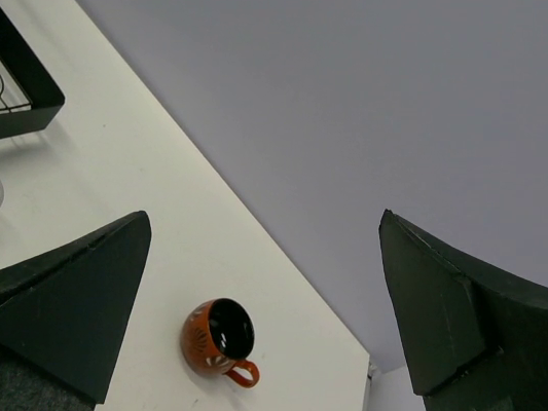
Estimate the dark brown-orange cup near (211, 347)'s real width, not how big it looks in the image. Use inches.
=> 3.4 inches.
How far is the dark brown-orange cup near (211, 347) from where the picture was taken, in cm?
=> 44.3 centimetres.
